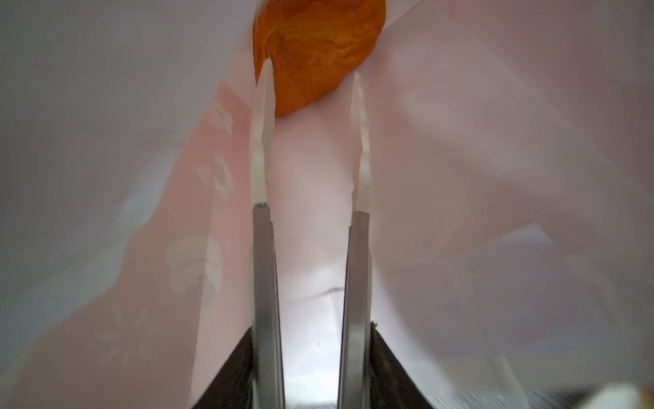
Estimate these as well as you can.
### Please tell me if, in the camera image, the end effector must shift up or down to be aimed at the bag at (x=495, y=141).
The answer is up.

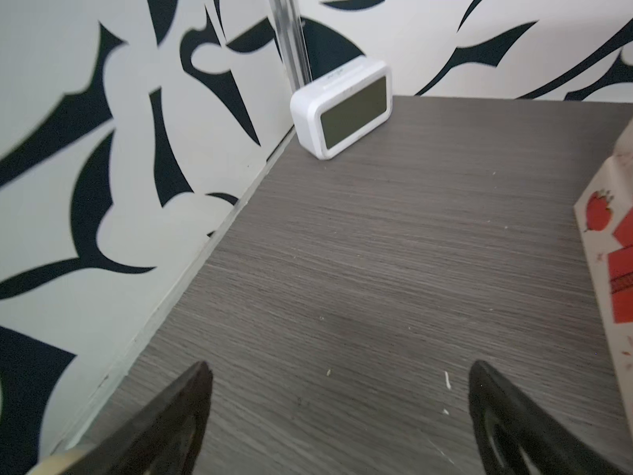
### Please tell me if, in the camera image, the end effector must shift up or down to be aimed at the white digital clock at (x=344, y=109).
The answer is up.

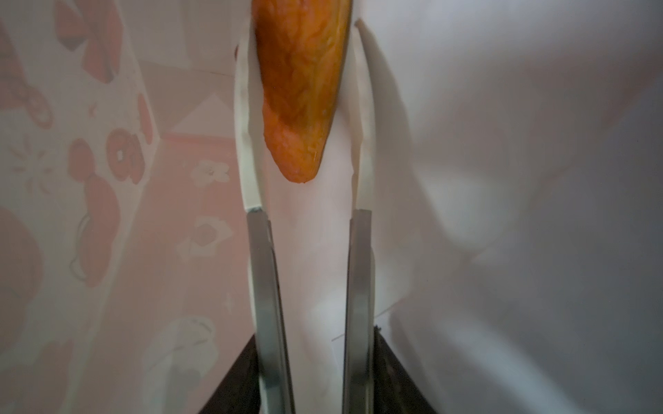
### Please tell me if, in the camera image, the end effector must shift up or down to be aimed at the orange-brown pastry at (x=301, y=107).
The answer is up.

